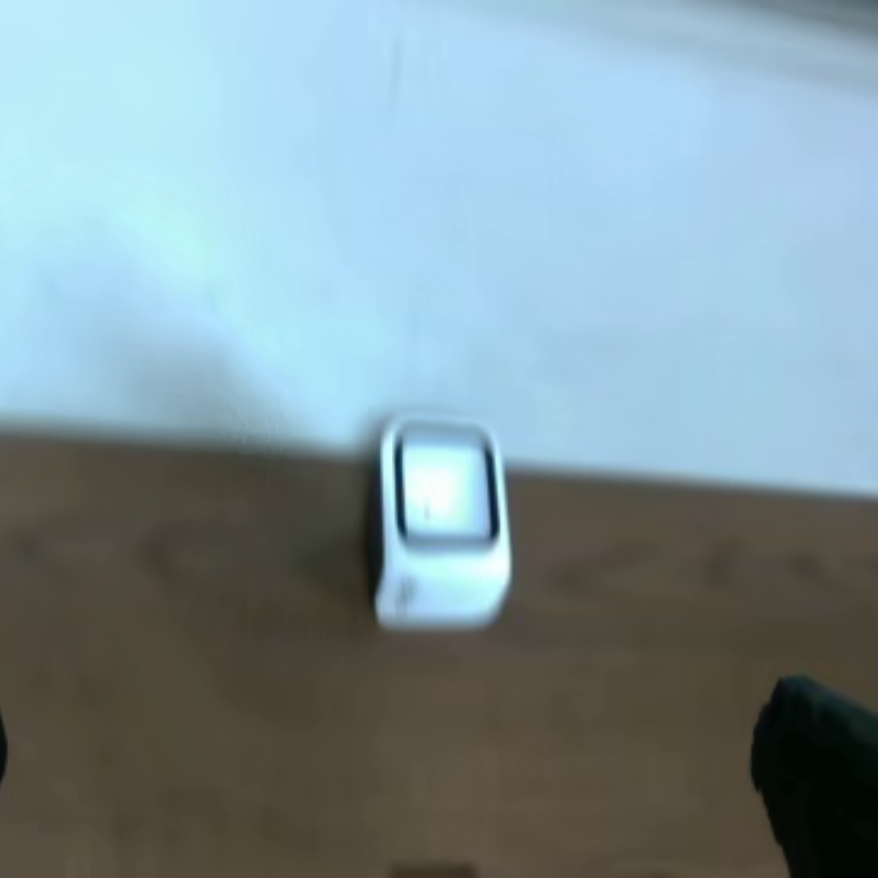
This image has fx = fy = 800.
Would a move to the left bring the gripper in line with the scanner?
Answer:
no
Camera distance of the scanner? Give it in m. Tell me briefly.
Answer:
About 0.525 m.
